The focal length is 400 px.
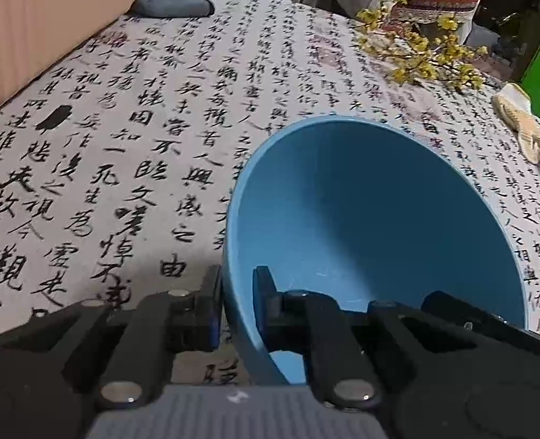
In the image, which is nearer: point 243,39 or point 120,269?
point 120,269

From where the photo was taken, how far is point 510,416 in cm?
5.1

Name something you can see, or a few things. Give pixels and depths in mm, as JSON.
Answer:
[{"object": "large blue bowl", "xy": [370, 228], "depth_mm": 215}, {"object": "worktop", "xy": [137, 121], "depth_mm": 312}]

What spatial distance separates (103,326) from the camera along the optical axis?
8.7cm

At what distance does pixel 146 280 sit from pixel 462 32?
53.62 inches

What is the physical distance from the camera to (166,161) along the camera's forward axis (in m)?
0.28

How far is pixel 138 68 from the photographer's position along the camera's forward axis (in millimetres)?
365

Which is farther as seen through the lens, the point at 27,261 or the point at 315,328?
the point at 27,261

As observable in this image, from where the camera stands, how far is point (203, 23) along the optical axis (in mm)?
482

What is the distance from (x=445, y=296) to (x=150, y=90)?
0.983ft

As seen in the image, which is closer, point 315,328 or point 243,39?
point 315,328

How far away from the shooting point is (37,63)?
0.28m

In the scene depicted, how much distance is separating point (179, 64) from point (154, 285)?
0.27m

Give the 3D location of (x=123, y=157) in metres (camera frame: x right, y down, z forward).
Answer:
(-0.108, -0.044, 0.276)

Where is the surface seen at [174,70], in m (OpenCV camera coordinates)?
(-0.097, -0.152, 0.381)

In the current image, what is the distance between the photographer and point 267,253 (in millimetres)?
186

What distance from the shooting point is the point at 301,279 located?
20.3 centimetres

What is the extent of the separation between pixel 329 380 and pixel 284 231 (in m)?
0.13
